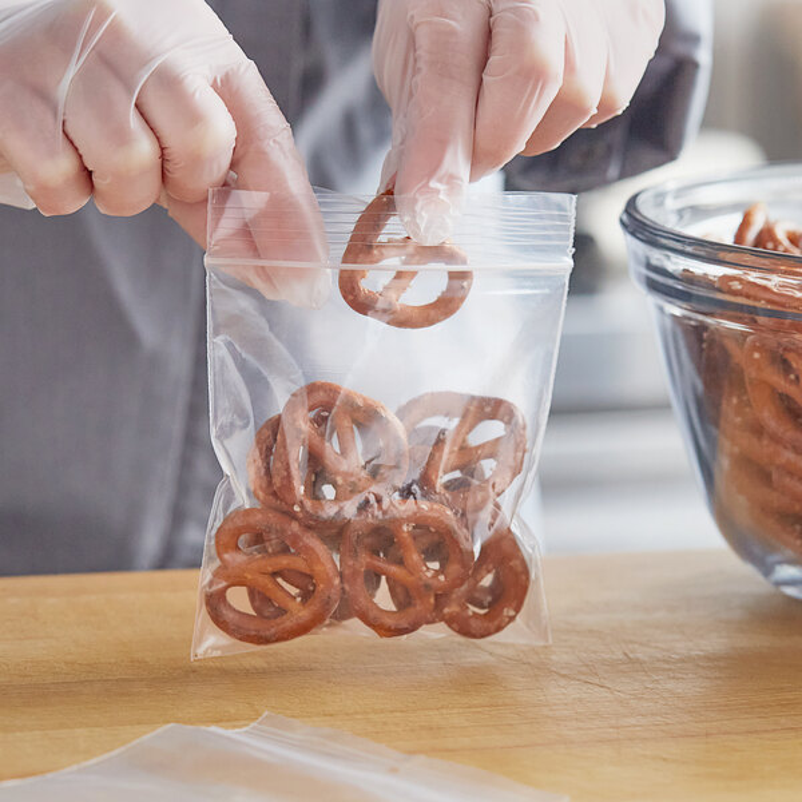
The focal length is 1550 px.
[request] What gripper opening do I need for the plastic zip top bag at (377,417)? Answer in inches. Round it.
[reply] 3 inches.
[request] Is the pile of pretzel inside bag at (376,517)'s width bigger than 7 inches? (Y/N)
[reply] N.
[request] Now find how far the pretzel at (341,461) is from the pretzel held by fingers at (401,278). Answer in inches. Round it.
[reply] 2 inches.
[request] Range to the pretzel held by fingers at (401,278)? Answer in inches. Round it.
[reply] 16 inches.
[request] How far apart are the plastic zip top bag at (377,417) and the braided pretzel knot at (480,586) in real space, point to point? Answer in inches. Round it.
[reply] 2 inches.
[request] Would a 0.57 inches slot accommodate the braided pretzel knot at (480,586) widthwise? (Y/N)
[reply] N.
